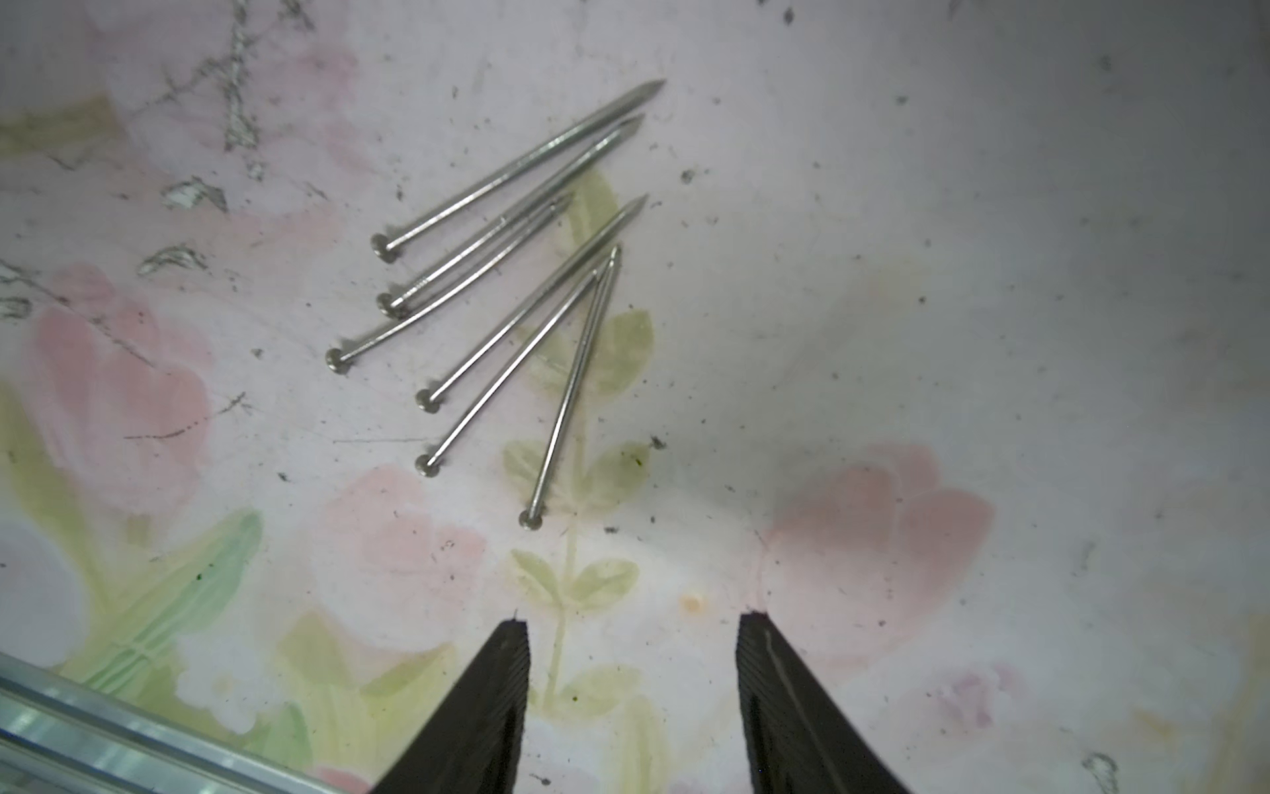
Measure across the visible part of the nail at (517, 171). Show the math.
Physical size ≈ 7.5 cm
Edge pixels: (375, 252), (656, 93)
Size in the image = sqrt((656 - 375)^2 + (252 - 93)^2) = 323 px
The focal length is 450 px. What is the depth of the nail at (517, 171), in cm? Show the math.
Depth = focal length * physical size / size in the image = 450 * 7.5 / 323 = 10.4 cm
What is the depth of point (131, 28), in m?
0.104
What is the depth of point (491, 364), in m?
0.118
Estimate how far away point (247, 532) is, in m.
0.142
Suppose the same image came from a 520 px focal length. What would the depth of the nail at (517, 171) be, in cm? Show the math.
Depth = focal length * physical size / size in the image = 520 * 7.5 / 323 = 12.1 cm
